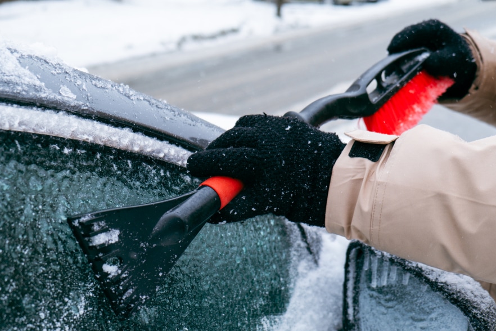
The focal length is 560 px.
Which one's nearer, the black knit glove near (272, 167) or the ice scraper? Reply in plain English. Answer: The black knit glove near (272, 167) and the ice scraper differ in depth, and the closer of them is the ice scraper.
